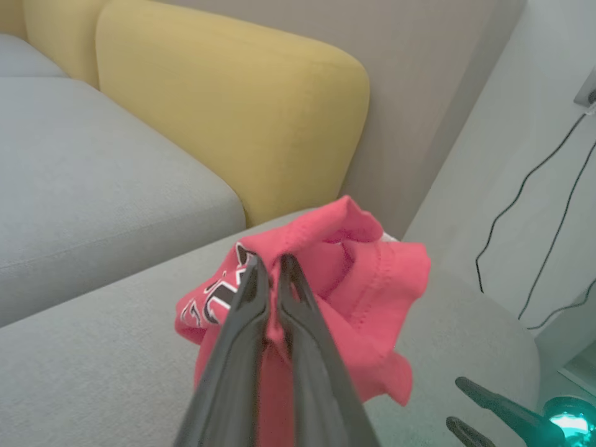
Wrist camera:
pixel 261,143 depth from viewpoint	75 centimeters.
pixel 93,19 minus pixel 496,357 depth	81 centimeters.
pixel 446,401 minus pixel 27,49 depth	-115 centimeters.
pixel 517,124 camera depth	74 centimeters.
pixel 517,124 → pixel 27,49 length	226 centimeters.
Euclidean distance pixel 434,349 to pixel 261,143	56 centimeters.
